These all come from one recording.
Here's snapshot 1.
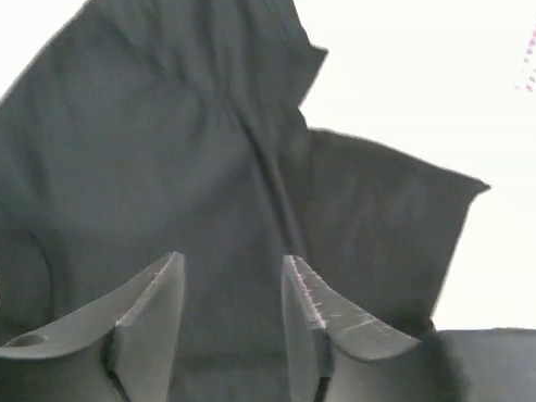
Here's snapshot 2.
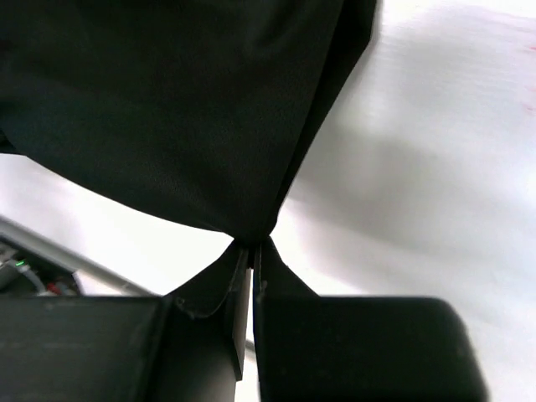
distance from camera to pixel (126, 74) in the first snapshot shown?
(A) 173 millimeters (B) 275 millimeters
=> B
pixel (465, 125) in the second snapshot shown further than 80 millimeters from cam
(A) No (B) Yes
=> B
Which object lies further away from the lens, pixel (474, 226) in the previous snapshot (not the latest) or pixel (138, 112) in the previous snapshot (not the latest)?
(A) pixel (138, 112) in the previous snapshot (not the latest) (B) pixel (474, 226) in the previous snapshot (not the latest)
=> B
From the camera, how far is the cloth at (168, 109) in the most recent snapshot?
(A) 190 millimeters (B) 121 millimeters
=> A
